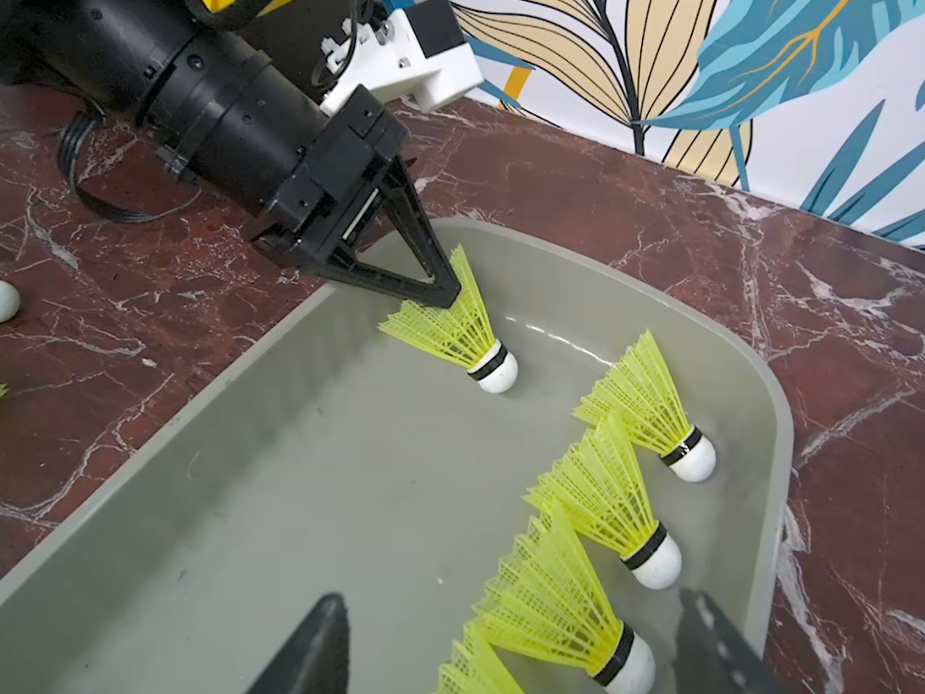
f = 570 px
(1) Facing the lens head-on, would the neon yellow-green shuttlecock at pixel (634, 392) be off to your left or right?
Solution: left
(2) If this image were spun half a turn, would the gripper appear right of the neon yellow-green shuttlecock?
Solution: yes
